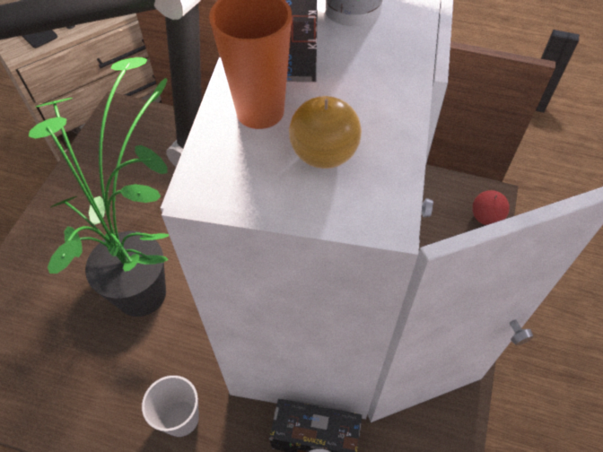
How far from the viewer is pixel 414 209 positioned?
49.9 cm

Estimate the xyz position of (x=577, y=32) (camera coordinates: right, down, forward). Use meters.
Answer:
(1.231, -0.863, 2.529)

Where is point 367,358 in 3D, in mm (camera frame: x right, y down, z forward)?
(80, 159, 689)

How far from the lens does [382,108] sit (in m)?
0.566

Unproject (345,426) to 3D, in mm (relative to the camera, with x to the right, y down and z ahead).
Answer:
(65, 292, 834)

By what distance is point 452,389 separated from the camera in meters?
0.926

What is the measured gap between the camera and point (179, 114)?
3.157 ft

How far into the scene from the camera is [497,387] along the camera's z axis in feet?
5.466

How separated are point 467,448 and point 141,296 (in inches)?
22.24

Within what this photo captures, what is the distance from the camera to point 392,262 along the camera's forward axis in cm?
49.2

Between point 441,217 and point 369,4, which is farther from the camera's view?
point 441,217

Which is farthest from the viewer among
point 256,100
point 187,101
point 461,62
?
point 461,62

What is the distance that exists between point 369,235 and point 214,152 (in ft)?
0.544

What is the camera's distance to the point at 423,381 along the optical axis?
807 mm

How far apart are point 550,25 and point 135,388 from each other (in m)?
2.433

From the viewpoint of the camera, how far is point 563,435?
1.591 meters

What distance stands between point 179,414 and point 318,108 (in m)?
0.620

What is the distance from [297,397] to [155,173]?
562 mm

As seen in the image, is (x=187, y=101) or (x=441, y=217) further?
(x=441, y=217)

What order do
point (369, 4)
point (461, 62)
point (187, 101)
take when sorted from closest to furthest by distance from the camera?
point (369, 4)
point (187, 101)
point (461, 62)

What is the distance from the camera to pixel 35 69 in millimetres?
1494

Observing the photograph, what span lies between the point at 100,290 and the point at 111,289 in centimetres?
1.7

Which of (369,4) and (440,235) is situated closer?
(369,4)
